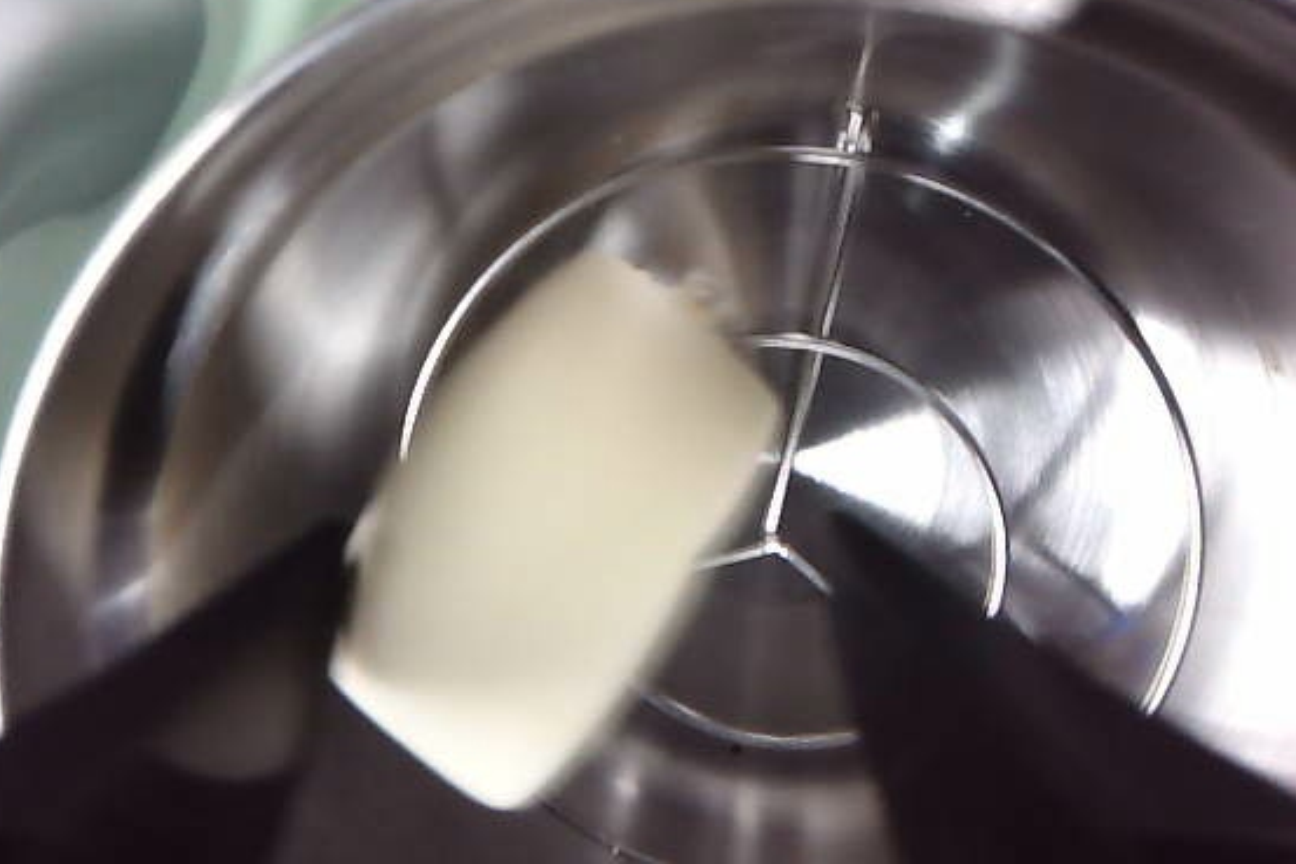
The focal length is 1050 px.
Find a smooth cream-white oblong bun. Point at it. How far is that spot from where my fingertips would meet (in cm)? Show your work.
Where the fingertips would meet: pixel (591, 552), depth ~ 12.3 cm
Smooth cream-white oblong bun: pixel (582, 453), depth ~ 10.7 cm
Forward = object depth - fingertip depth = 10.7 - 12.3 = -1.6 cm
Right of the fingertips ~ -0.1 cm
Down from the fingertips ~ -1.4 cm
Straight-line distance = sqrt(forward**2 + right**2 + down**2) = sqrt((-1.6)**2 + (-0.1)**2 + (-1.4)**2) = 2.1 cm
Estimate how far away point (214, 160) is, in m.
0.093
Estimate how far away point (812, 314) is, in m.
0.154
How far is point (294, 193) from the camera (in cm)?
10.7
